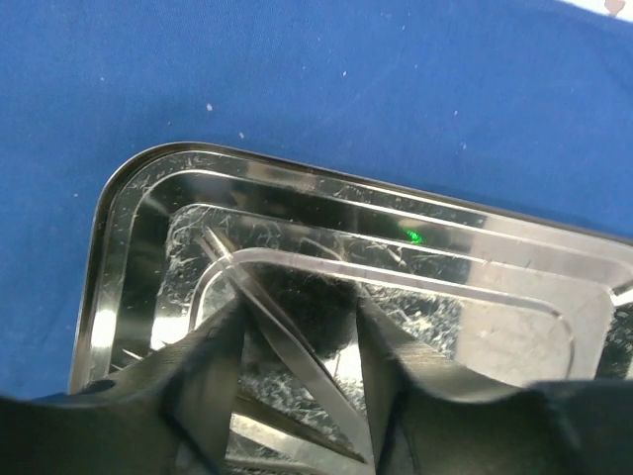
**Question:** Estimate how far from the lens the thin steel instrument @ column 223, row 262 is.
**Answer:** Around 150 mm.

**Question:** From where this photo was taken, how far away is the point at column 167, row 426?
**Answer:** Around 70 mm.

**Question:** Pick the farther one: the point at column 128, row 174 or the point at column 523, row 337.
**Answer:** The point at column 523, row 337.

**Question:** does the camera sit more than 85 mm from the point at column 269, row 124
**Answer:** Yes.

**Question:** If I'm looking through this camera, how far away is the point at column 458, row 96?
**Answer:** Around 153 mm.

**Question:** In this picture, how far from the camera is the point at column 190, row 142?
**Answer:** Around 137 mm.

